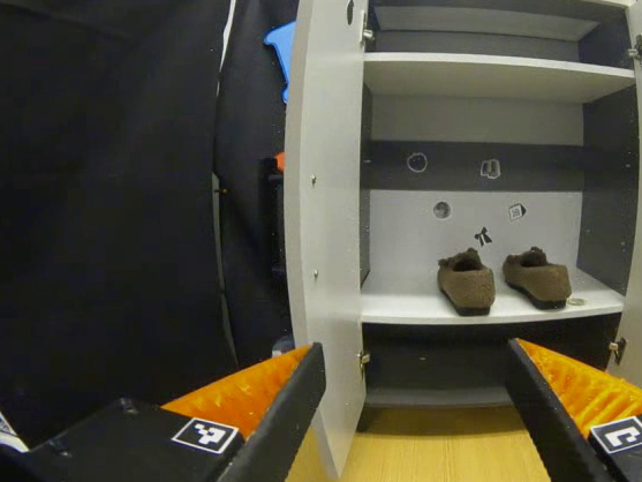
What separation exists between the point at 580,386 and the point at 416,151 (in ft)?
2.120

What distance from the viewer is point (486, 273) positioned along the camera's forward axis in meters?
0.460

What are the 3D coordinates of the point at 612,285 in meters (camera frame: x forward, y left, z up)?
(0.509, -0.510, -0.117)

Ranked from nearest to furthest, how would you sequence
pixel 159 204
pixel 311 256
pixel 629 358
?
pixel 311 256 < pixel 629 358 < pixel 159 204

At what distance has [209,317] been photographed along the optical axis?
3.213 ft

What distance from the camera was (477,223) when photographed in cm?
67.7

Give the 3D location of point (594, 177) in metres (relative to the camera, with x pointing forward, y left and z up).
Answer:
(0.550, -0.515, 0.125)

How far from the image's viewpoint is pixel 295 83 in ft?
0.818

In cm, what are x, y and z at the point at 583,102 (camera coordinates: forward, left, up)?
(52.4, -49.5, 29.5)

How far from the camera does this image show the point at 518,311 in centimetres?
48.0

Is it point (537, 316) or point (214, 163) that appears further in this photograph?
point (214, 163)

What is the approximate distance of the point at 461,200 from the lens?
26.58 inches

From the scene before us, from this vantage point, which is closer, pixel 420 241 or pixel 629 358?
pixel 629 358

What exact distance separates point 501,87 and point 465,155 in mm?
183

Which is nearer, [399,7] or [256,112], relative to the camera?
[399,7]

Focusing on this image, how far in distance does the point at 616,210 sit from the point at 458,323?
0.366 metres

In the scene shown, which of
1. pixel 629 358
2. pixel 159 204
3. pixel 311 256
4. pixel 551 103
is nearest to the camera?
pixel 311 256

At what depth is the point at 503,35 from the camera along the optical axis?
20.59 inches

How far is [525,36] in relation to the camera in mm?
513

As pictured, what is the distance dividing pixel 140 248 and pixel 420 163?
0.637 meters

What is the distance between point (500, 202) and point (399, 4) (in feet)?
1.524

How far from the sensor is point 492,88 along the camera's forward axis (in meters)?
0.515

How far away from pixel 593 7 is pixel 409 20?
1.011 ft
